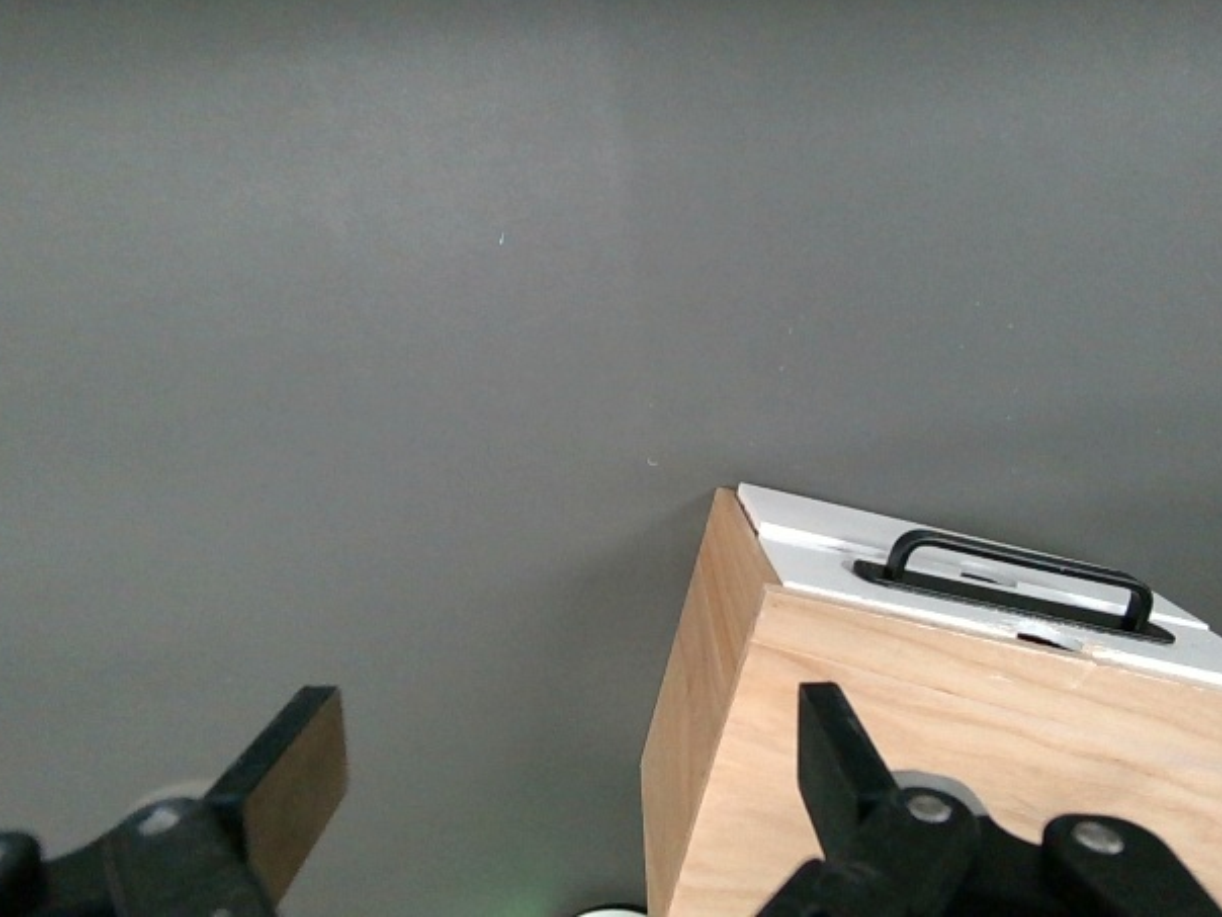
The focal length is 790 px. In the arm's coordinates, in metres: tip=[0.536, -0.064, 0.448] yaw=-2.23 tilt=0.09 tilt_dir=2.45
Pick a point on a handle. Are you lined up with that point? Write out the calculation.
Handle: at (1030, 557)
Spot straight below the gripper: (611, 415)
Gap right in the image ≈ 0.257 m
Gap up in the image ≈ -0.069 m
Image right, in the arm's axes = (cos(yaw), sin(yaw)) = (cos(-2.23), sin(-2.23)) = (-0.612, -0.790)
Image up, in the arm's axes = (-sin(yaw), cos(yaw)) = (0.790, -0.612)
Move = gap right · image right + gap up · image up = 0.257 · (-0.612, -0.790) + (-0.069) · (0.790, -0.612) = (-0.212, -0.161) m
Target = tip + move = (0.536, -0.064) + (-0.212, -0.161) = (0.324, -0.225) m
Distance to move = √((-0.212)² + (-0.161)²) = 0.266 m
Lined up (within 0.02 m)? 0.266 ≥ 0.02, so no
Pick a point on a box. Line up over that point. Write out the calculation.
Box: at (921, 737)
Spot straight below the gripper: (611, 415)
Gap right in the image ≈ 0.175 m
Gap up in the image ≈ -0.155 m
Image right, in the arm's axes = (cos(yaw), sin(yaw)) = (cos(-2.23), sin(-2.23)) = (-0.612, -0.790)
Image up, in the arm's axes = (-sin(yaw), cos(yaw)) = (0.790, -0.612)
Move = gap right · image right + gap up · image up = 0.175 · (-0.612, -0.790) + (-0.155) · (0.790, -0.612) = (-0.230, -0.043) m
Target = tip + move = (0.536, -0.064) + (-0.230, -0.043) = (0.306, -0.107) m
Distance to move = √((-0.230)² + (-0.043)²) = 0.234 m
Lined up already (within 0.02 m)? 0.234 ≥ 0.02, so no
